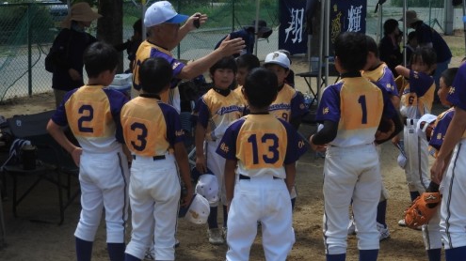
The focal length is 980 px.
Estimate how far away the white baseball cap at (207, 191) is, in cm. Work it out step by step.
Endpoints: (210, 173), (210, 204)
Physical size: about 21.5 cm
Size in the image = 204 - 173 = 31 px
Distance from the camera = focal length * physical size / size in the image = 980 * 21.5 / 31 = 679.7 cm
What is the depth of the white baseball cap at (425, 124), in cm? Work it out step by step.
Endpoints: (433, 114), (422, 138)
Physical size: about 16.3 cm
Size in the image = sqrt((433 - 422)^2 + (138 - 114)^2) = 26 px
Distance from the camera = focal length * physical size / size in the image = 980 * 16.3 / 26 = 614.4 cm
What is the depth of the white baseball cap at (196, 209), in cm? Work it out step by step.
Endpoints: (204, 196), (192, 223)
Physical size: about 16.5 cm
Size in the image = sqrt((204 - 192)^2 + (223 - 196)^2) = 30 px
Distance from the camera = focal length * physical size / size in the image = 980 * 16.5 / 30 = 539.0 cm
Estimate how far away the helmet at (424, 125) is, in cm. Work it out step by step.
Endpoints: (430, 113), (420, 136)
Physical size: about 15.5 cm
Size in the image = sqrt((430 - 420)^2 + (136 - 113)^2) = 25 px
Distance from the camera = focal length * physical size / size in the image = 980 * 15.5 / 25 = 607.6 cm
